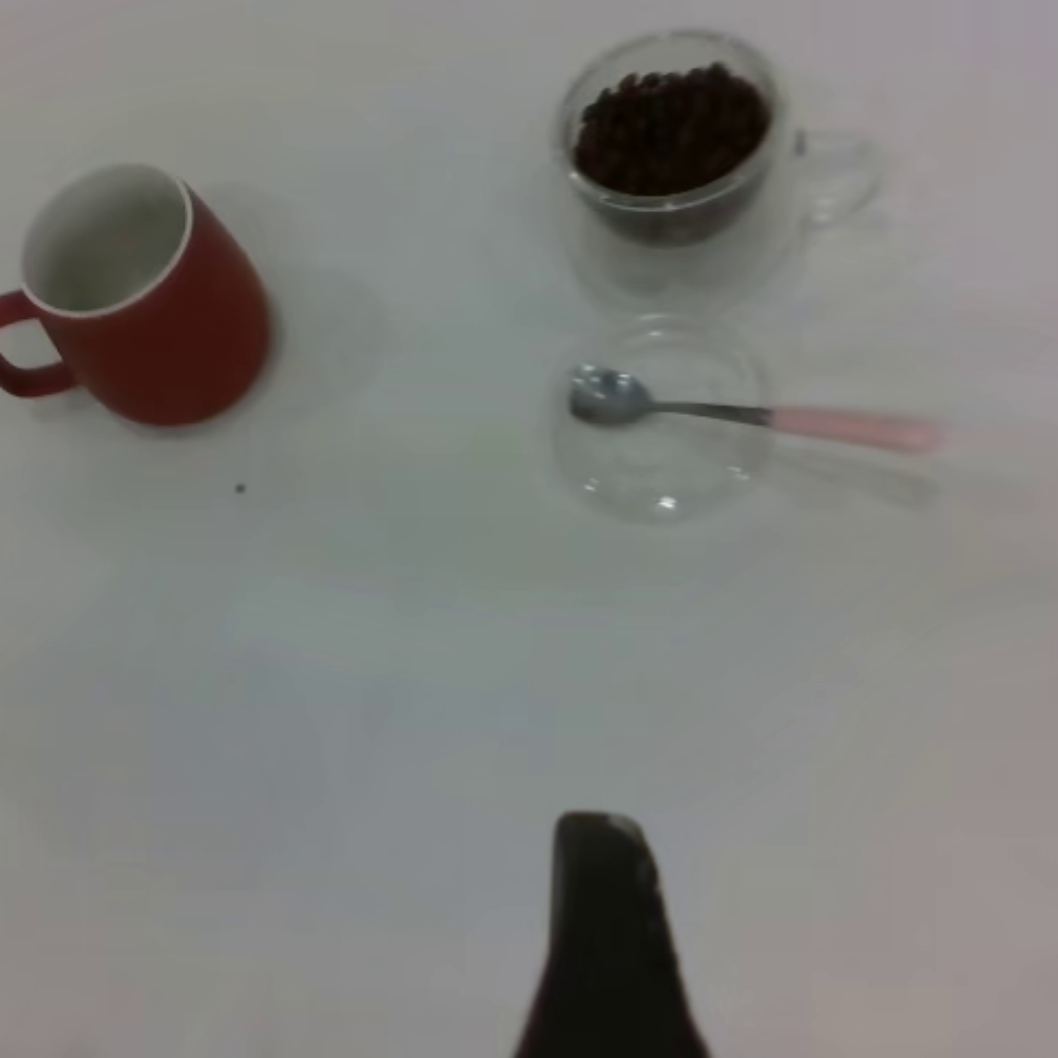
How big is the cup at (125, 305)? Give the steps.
Physical size: about 11.2 cm
Endpoints: (24, 240), (249, 386)
Size in pixels = sqrt((249 - 24)^2 + (386 - 240)^2) = 268 px
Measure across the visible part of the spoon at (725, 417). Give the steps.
Physical size: about 14.1 cm
Endpoints: (571, 392), (928, 451)
Size in pixels = sqrt((928 - 571)^2 + (451 - 392)^2) = 362 px
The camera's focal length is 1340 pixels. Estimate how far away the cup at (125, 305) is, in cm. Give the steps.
Distance = focal length * physical size / size in pixels = 1340 * 11.2 / 268 = 56.0 cm
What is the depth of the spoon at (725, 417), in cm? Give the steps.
Distance = focal length * physical size / size in pixels = 1340 * 14.1 / 362 = 52.2 cm
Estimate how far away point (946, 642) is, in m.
0.469
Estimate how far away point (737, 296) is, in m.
0.550
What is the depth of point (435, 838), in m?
0.488
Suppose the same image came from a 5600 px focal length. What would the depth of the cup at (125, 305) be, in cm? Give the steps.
Distance = focal length * physical size / size in pixels = 5600 * 11.2 / 268 = 234.0 cm
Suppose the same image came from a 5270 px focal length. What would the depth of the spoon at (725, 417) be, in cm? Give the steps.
Distance = focal length * physical size / size in pixels = 5270 * 14.1 / 362 = 205.3 cm
